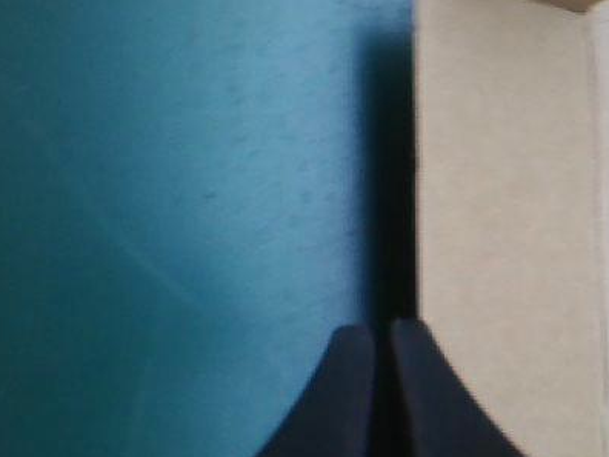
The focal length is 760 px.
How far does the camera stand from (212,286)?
28.2cm

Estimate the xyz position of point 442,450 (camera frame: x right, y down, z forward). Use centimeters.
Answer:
(1.5, 2.3, 8.1)

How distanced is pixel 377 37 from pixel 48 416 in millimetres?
181

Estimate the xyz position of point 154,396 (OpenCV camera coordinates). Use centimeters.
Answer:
(-5.2, 5.8, 27.8)

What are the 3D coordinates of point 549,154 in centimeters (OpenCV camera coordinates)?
(10.2, -3.1, 30.9)

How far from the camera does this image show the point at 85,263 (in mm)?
275

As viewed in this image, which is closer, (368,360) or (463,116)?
(368,360)

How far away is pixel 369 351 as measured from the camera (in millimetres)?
106

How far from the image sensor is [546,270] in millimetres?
307

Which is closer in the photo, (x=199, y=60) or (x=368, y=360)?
(x=368, y=360)

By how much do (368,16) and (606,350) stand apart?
0.554ft

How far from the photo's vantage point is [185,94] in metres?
0.282

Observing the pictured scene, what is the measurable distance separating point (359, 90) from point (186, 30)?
0.224 feet

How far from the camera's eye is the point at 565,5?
1.000 feet

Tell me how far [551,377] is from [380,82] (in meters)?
0.138

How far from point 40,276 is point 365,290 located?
115 millimetres

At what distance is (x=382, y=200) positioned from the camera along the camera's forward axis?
0.295 metres

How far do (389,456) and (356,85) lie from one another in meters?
0.200

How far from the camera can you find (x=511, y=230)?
0.997 feet

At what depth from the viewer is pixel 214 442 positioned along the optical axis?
281 millimetres

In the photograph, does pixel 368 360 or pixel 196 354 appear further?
pixel 196 354
